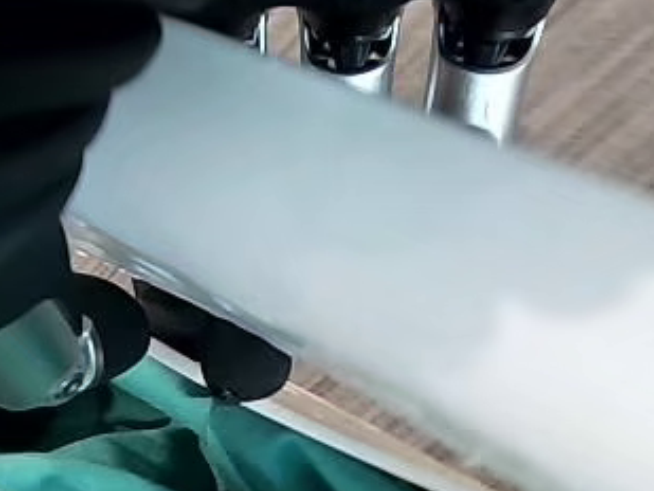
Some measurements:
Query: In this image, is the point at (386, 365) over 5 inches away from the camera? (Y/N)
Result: N
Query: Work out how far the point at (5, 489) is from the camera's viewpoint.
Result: 4.8 inches
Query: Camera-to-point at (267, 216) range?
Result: 3.0 inches
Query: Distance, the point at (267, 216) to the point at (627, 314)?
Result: 1.5 inches
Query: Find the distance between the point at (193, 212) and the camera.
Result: 3.0 inches
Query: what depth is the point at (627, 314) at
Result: 2.7 inches
